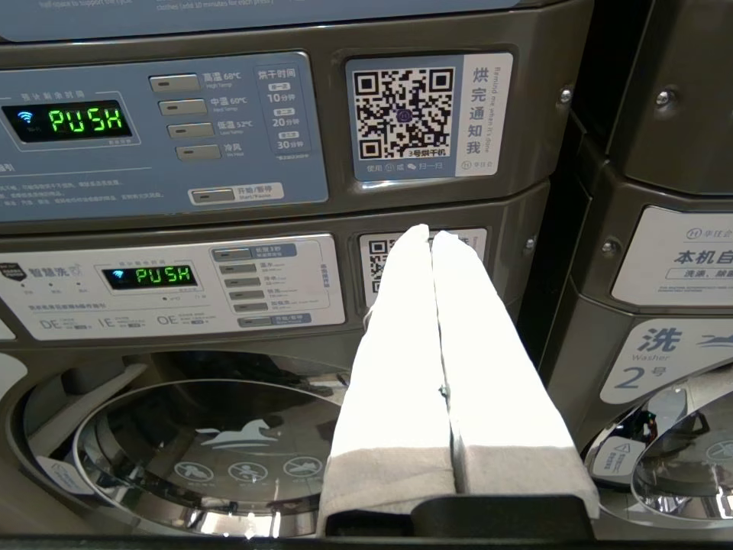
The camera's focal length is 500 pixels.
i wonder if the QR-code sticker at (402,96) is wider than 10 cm No.
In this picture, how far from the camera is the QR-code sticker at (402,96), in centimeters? 30.5 cm.
